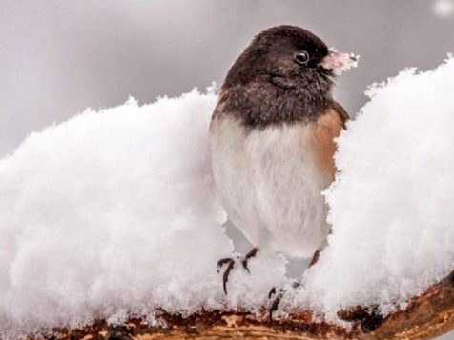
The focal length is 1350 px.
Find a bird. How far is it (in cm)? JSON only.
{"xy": [278, 143], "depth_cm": 51.9}
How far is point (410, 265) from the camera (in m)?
0.435
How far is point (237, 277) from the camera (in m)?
0.493
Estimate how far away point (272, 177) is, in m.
0.521
